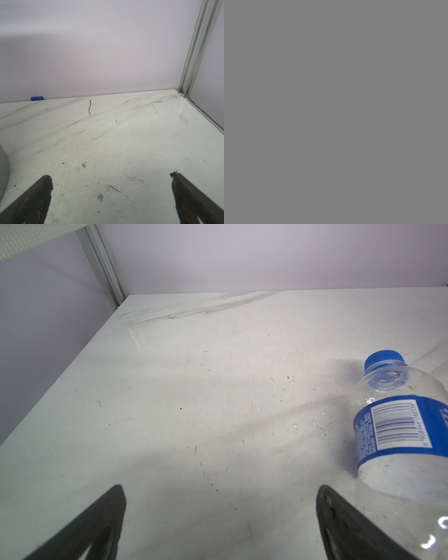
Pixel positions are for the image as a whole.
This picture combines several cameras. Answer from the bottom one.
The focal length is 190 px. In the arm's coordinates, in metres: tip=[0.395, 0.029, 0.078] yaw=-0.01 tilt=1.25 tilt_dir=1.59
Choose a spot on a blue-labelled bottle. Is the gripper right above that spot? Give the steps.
Blue-labelled bottle: at (413, 432)
Where the gripper would land: (228, 526)
Gap right in the image ~ 0.114 m
Gap up in the image ~ 0.031 m
Image right, in the arm's axes = (cos(yaw), sin(yaw)) = (cos(-0.01), sin(-0.01)) = (1.000, -0.010)
Image up, in the arm's axes = (-sin(yaw), cos(yaw)) = (0.010, 1.000)
Move = gap right * image right + gap up * image up = 0.114 * (1.000, -0.010) + 0.031 * (0.010, 1.000) = (0.114, 0.030) m
New position = tip + move = (0.395, 0.029) + (0.114, 0.030) = (0.509, 0.059) m
Distance to move = sqrt(0.114**2 + 0.030**2) = 0.118 m
Lined up (within 0.02 m)? 0.118 >= 0.02, so no
